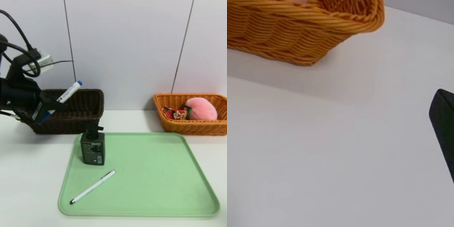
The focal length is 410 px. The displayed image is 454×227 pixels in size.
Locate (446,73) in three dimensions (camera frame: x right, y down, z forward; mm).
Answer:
(121, -47, 531)

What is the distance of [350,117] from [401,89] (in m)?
0.086

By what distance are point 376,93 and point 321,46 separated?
8.8 cm

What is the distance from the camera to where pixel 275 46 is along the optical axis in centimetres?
40.5

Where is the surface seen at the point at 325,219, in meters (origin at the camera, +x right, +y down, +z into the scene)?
(-0.013, 0.085, 0.331)

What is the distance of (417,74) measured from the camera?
0.509 m

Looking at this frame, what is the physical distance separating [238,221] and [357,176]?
120mm

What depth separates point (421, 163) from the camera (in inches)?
16.32

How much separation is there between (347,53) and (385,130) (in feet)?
0.358

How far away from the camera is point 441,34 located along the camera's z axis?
587 millimetres

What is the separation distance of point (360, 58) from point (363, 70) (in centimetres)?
1.9

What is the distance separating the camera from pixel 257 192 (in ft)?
1.051

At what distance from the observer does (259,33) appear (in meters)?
0.386

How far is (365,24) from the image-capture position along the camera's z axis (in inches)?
14.66

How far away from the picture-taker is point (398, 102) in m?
0.460

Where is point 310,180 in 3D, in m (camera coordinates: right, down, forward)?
(-0.026, 0.056, 0.349)

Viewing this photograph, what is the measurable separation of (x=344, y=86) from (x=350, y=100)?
0.066 ft

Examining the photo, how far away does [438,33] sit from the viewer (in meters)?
0.587
